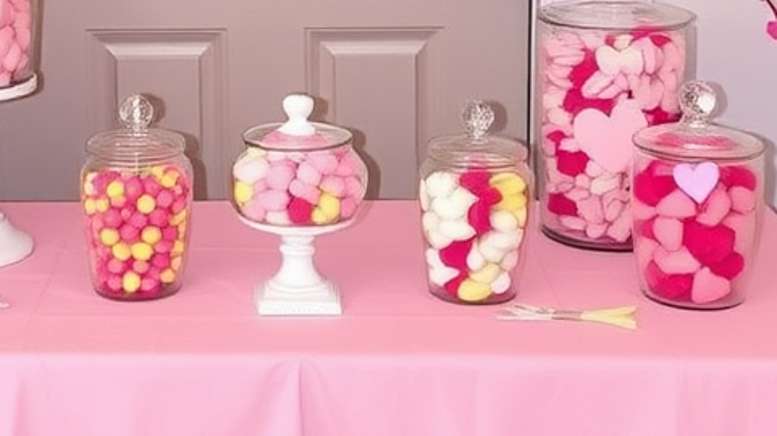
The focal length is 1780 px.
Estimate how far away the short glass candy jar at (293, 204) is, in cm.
201.4
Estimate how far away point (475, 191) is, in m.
2.01
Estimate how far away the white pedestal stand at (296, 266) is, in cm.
202.1
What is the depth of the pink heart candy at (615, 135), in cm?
219.5
